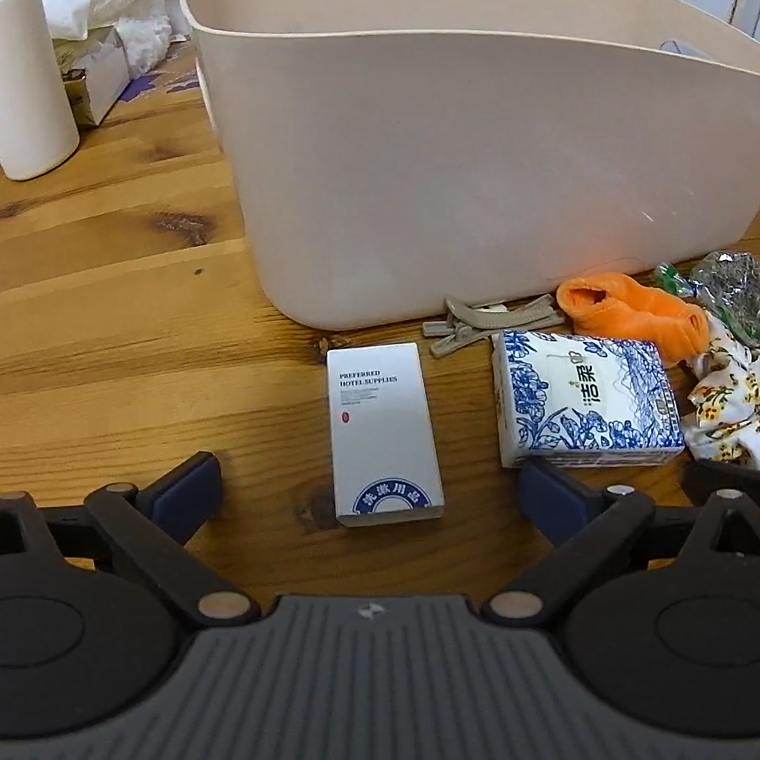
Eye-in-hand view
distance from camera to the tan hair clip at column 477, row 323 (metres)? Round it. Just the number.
0.19
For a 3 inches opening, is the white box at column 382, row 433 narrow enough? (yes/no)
yes
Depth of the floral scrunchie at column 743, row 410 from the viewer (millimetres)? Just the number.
144
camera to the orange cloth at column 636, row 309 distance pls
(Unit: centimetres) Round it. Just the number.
18
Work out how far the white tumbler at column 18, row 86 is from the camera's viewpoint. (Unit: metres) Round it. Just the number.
0.23
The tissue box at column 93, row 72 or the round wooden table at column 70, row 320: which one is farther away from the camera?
tissue box
